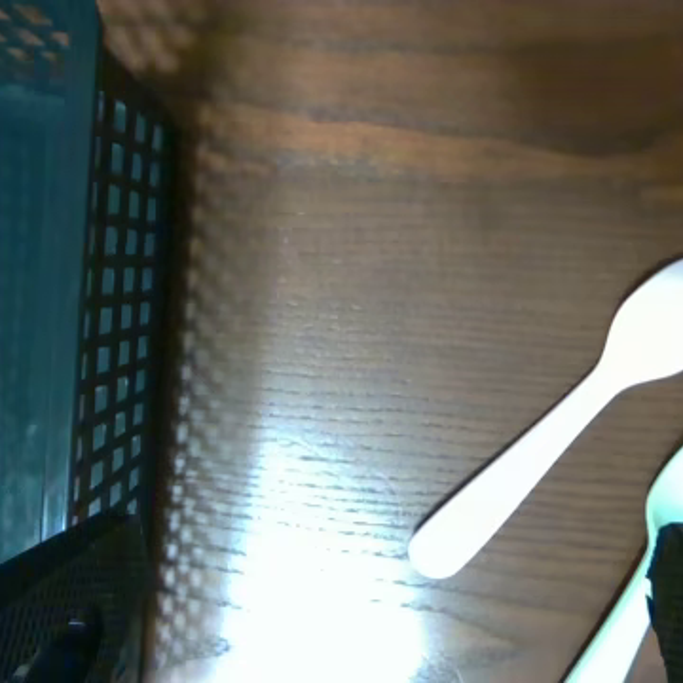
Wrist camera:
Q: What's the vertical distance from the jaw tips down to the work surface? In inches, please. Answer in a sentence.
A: The drop is 5.7 inches.
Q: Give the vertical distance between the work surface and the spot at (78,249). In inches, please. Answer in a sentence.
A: Its height is 3.3 inches.
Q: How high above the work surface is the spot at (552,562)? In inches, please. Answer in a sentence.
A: It's 0.0 inches up.
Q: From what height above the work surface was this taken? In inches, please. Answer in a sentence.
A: It's 9.2 inches up.
